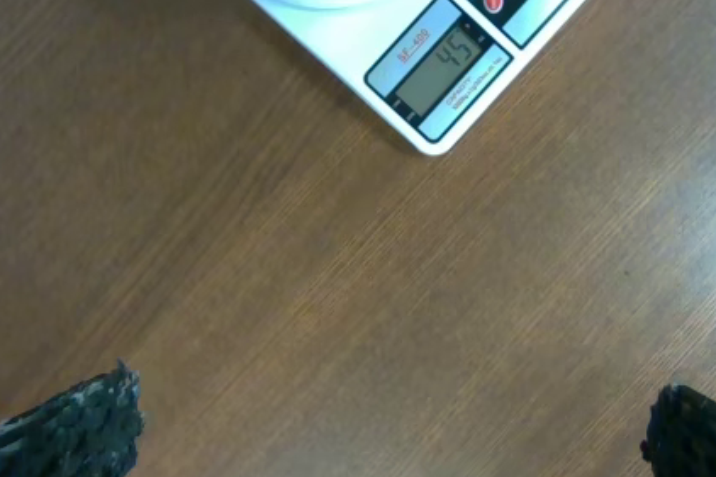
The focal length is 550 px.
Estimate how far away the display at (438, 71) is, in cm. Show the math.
True span: about 5.2 cm
Opposite edges: (408, 104), (470, 37)
Span in pixels = sqrt((470 - 408)^2 + (104 - 37)^2) = 91 px
Depth = focal length * true span / span in pixels = 550 * 5.2 / 91 = 31.4 cm
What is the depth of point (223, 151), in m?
0.330
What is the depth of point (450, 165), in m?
0.325
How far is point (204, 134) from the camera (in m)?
0.332
